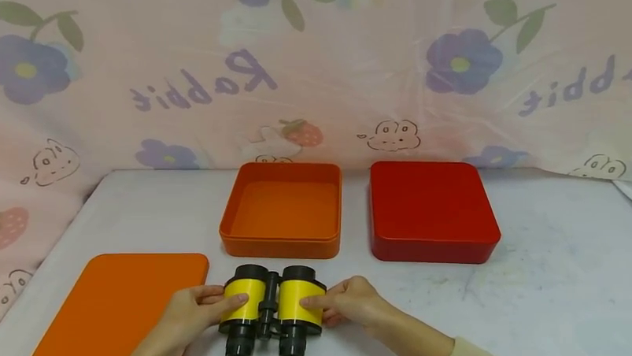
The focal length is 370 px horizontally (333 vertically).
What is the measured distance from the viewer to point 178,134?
2.192 feet

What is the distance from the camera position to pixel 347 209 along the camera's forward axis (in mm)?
647

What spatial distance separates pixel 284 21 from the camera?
0.453m

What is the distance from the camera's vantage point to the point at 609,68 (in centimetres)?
51.7

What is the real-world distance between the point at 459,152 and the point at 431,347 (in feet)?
1.226

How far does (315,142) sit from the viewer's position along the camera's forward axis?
65.4 centimetres

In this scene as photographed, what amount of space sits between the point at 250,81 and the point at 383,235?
12.62 inches

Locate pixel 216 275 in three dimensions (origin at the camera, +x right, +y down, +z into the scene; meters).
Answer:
(-0.150, 0.163, 0.569)

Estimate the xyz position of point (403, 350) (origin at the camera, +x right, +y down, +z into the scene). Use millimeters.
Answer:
(93, 202, 391)

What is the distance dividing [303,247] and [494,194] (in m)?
0.373

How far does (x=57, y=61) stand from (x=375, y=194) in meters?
0.526

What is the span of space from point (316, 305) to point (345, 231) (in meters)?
0.176

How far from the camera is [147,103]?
24.29 inches

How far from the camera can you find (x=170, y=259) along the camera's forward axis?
0.587 m

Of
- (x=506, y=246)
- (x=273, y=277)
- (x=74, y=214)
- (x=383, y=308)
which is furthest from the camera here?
(x=74, y=214)

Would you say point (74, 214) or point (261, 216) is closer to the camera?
point (261, 216)

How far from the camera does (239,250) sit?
585 millimetres

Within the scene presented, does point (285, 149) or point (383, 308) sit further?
point (285, 149)

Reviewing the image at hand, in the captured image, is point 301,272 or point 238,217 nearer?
point 301,272

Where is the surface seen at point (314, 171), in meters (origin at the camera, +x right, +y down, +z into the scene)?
(-0.002, -0.012, 0.638)

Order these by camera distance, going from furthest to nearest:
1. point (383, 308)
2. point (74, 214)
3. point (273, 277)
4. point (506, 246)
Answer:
point (74, 214) > point (506, 246) > point (273, 277) > point (383, 308)

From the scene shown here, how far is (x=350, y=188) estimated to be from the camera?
684 millimetres

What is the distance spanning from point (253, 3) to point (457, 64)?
0.276 m
